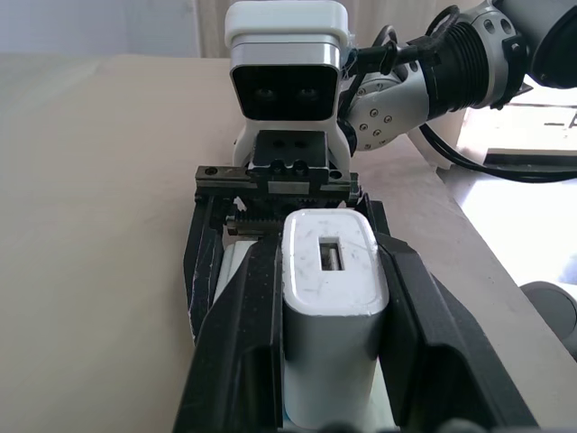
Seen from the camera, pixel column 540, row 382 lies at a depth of 5.9 inches.
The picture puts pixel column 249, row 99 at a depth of 5.8 inches.
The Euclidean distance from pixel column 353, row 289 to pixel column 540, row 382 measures 5.3 inches.
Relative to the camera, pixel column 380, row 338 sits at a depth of 3.0 inches.
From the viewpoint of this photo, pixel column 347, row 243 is 3.4 inches away.
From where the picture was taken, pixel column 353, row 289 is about 2.9 inches away.
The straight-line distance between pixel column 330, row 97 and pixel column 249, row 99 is 1.3 inches.
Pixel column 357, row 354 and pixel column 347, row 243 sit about 1.0 inches from each other.
